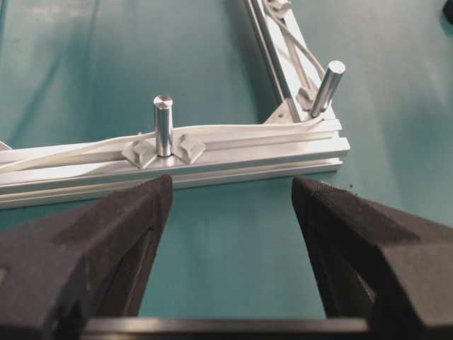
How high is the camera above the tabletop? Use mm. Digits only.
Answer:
291
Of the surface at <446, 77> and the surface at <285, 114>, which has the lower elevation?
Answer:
surface at <446, 77>
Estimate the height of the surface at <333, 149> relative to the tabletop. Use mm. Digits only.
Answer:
26
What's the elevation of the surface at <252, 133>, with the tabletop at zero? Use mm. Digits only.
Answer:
31
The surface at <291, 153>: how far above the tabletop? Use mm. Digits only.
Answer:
26
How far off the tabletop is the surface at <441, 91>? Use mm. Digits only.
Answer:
0
